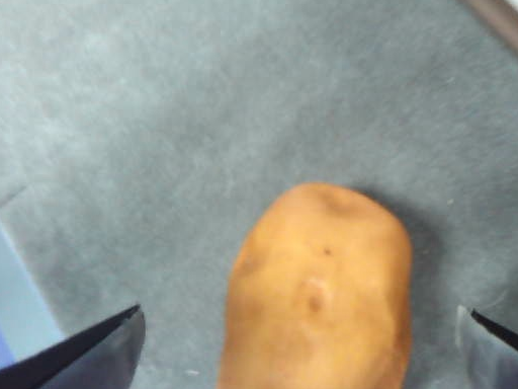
Find the gripper displacement, left-right and up-down in the camera view, that aligns it with the potato @ (316, 357). Report lengths in m. Tell me briefly. Answer: The offset is 0.002 m to the right and 0.006 m down.
